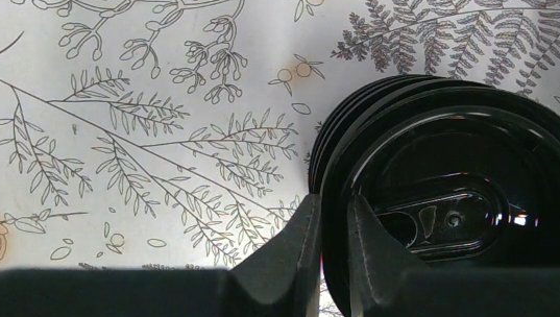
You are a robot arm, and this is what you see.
Of the two, the point at (375, 211) and the point at (225, 223), which is closest to the camera?
=> the point at (375, 211)
Please compare the point at (308, 163) and the point at (266, 268) and say which is nearer to the camera.
=> the point at (266, 268)
What depth does the camera see the point at (493, 82) at? (Unit: mm)
=> 214 millimeters
What's the distance between the point at (308, 163) and the point at (225, 223)? (Unit: mm)
=> 47 millimeters
